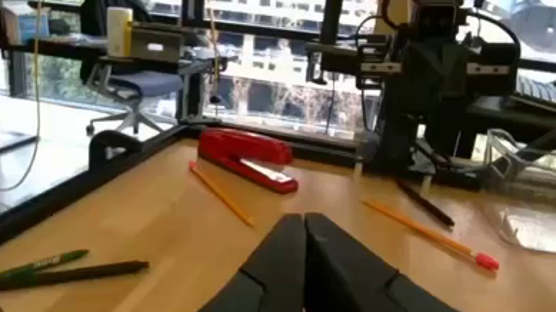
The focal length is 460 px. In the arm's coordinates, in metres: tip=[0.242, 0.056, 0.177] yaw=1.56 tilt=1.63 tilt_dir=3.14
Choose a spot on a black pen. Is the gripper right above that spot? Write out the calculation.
Black pen: pixel (35, 279)
Spot straight below the gripper: below the image
Error right in the image ≈ -0.184 m
Error up in the image ≈ 0.249 m
Image right, in the arm's axes = (cos(yaw), sin(yaw)) = (cos(1.56), sin(1.56)) = (0.011, 1.000)
Image up, in the arm's axes = (-sin(yaw), cos(yaw)) = (-1.000, 0.011)
Move = error right × image right + error up × image up = -0.184 × (0.011, 1.000) + 0.249 × (-1.000, 0.011) = (-0.251, -0.181) m
Goal = tip + move = (0.242, 0.056) + (-0.251, -0.181) = (-0.009, -0.125) m
Length of the move = √((-0.251)² + (-0.181)²) = 0.309 m
Lined up (within 0.02 m)? 0.309 ≥ 0.02, so no
